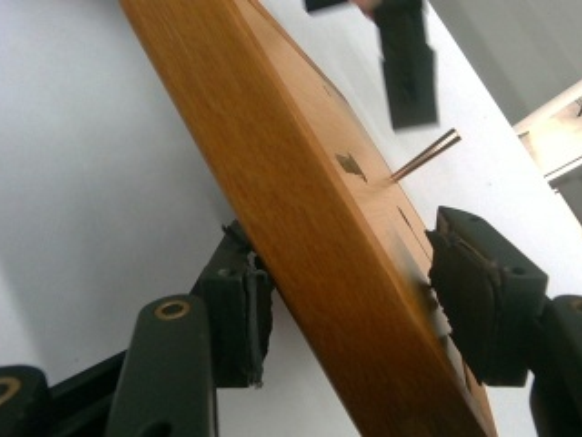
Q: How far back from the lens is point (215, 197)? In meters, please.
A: It's 0.183 m away.
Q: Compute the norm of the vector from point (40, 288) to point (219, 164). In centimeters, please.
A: Best guess: 9.3 cm.
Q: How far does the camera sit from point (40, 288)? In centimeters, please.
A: The camera is 13.3 cm from point (40, 288).
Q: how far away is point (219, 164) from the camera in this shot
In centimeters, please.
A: I'd say 7.7 cm.
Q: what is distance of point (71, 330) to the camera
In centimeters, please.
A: Depth: 13.2 cm.
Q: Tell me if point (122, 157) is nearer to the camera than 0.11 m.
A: No
